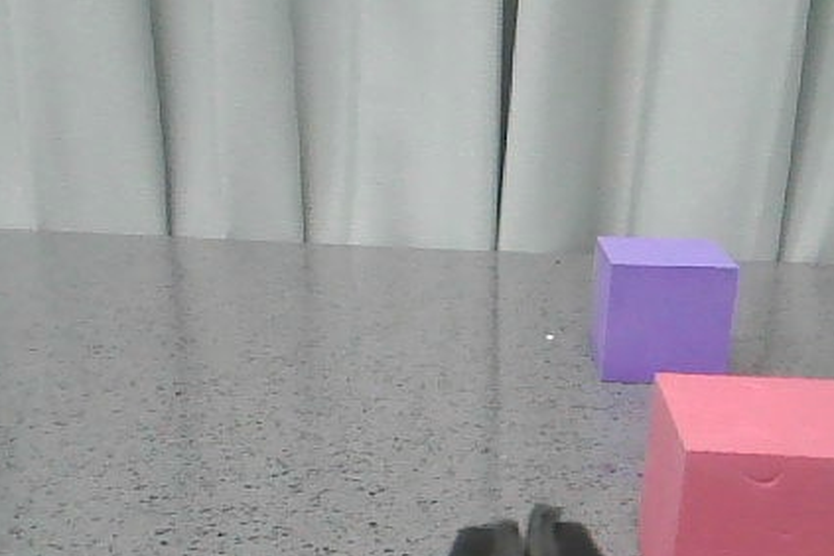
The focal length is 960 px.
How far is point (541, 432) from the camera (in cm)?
41.2
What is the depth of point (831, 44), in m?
0.689
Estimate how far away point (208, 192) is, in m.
0.712
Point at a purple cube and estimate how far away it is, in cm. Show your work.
Location: (665, 290)
Opposite edges: (597, 308), (733, 313)
Size in pixels = sqrt((733 - 597)^2 + (313 - 308)^2) = 136 px
Real size ≈ 6.5 cm
Depth = focal length * real size / size in pixels = 960 * 6.5 / 136 = 45.9 cm
